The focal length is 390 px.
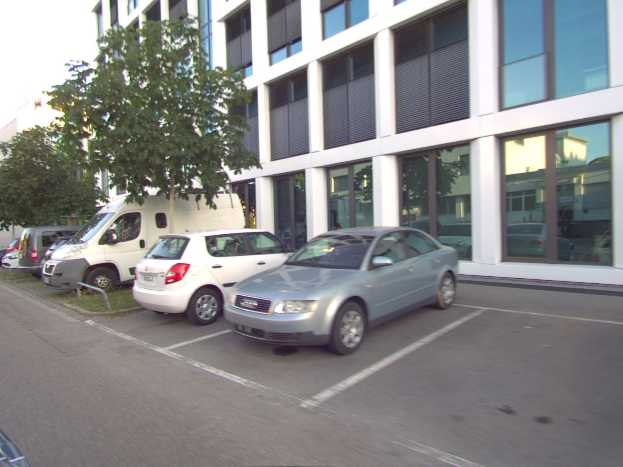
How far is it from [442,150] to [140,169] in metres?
7.62

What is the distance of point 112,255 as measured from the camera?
9.31 metres

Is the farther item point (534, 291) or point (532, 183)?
point (532, 183)

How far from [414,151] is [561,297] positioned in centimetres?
522

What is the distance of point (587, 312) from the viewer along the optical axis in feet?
19.7

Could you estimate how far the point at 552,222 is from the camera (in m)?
8.67

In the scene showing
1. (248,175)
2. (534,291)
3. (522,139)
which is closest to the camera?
(534,291)

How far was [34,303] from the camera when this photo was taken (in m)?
8.69

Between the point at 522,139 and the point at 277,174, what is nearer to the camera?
the point at 522,139

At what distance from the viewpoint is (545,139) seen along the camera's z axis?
8.71 meters

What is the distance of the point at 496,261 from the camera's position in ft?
29.9

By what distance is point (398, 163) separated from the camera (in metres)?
11.2

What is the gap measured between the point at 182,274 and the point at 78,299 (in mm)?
3991

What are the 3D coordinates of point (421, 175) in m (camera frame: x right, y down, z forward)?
(4.40, -2.28, 15.83)

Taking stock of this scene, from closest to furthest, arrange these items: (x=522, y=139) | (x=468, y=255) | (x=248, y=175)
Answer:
1. (x=522, y=139)
2. (x=468, y=255)
3. (x=248, y=175)

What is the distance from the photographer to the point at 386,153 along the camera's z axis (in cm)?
1099

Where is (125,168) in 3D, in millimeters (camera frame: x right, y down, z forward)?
(-4467, -1516, 9129)

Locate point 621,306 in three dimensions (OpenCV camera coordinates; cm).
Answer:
(478, 109, 625)

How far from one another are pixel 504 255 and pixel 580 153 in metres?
2.55

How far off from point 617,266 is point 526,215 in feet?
6.18

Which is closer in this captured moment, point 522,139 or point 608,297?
point 608,297

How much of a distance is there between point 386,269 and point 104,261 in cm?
716

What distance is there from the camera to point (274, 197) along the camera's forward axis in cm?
1477
